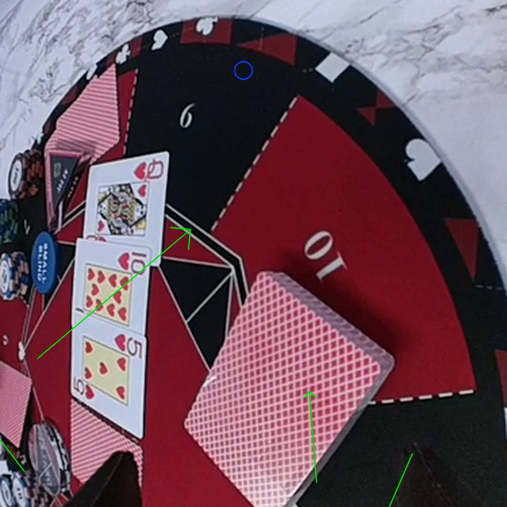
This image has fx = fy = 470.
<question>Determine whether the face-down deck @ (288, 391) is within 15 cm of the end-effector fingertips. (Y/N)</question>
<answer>Y</answer>
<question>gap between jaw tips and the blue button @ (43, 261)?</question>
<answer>29.8 cm</answer>
